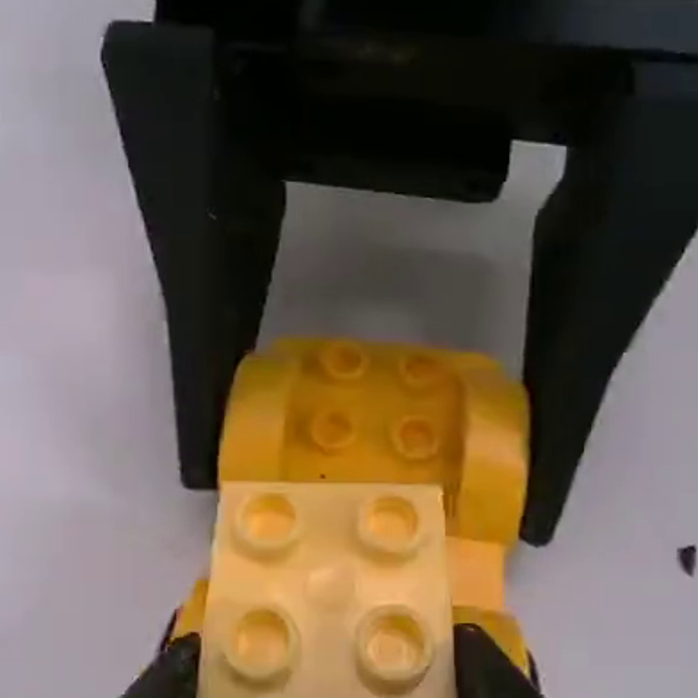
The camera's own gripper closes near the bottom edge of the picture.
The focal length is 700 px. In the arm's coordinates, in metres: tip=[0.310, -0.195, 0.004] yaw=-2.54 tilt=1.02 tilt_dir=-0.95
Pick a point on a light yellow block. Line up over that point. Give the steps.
Light yellow block: pixel (332, 581)
Spot straight below the gripper: (328, 668)
Error right in the image ≈ 0.001 m
Error up in the image ≈ 0.009 m
Image right, in the arm's axes = (cos(yaw), sin(yaw)) = (cos(-2.54), sin(-2.54)) = (-0.824, -0.566)
Image up, in the arm's axes = (-sin(yaw), cos(yaw)) = (0.566, -0.824)
Move = error right * image right + error up * image up = 0.001 * (-0.824, -0.566) + 0.009 * (0.566, -0.824) = (0.004, -0.008) m
Target = tip + move = (0.310, -0.195) + (0.004, -0.008) = (0.314, -0.203) m
Length of the move = sqrt(0.004^2 + (-0.008)^2) = 0.009 m
Lined up before moving (within 0.02 m)? 0.009 < 0.02, so yes
